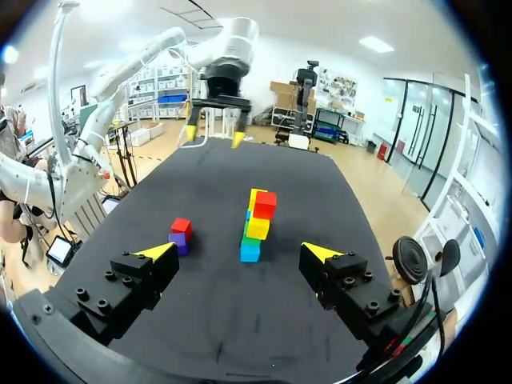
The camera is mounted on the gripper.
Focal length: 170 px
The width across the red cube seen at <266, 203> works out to 3.1 cm.
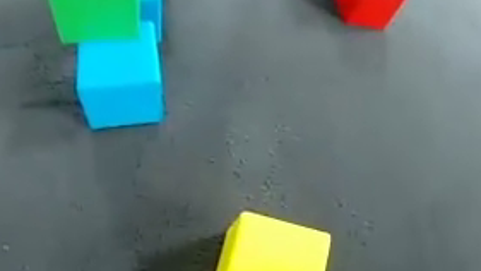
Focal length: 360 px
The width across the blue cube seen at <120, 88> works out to 2.9 cm.
